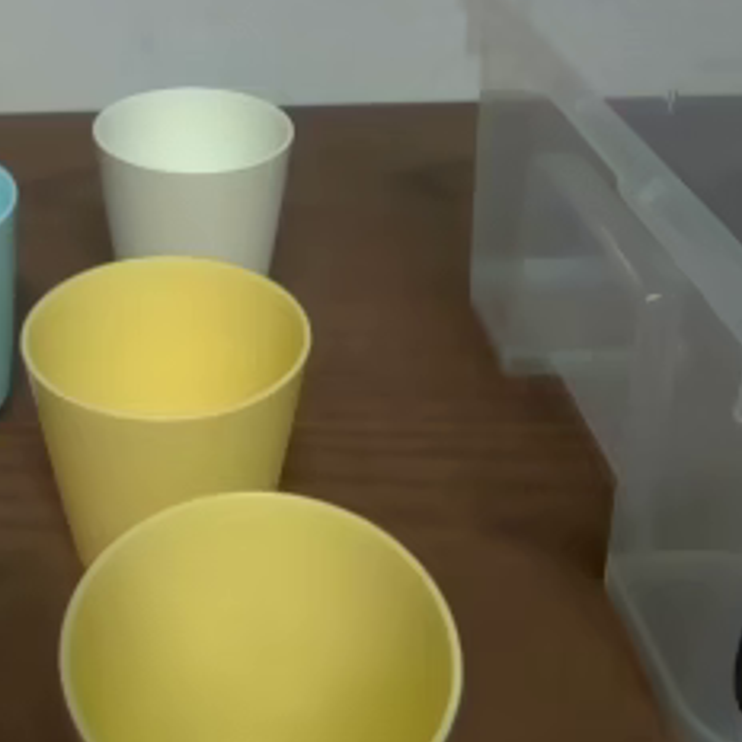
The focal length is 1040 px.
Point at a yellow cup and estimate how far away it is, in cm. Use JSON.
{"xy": [164, 340], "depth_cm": 31.8}
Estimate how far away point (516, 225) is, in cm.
37.3
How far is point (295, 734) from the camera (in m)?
0.246
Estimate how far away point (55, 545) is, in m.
0.322
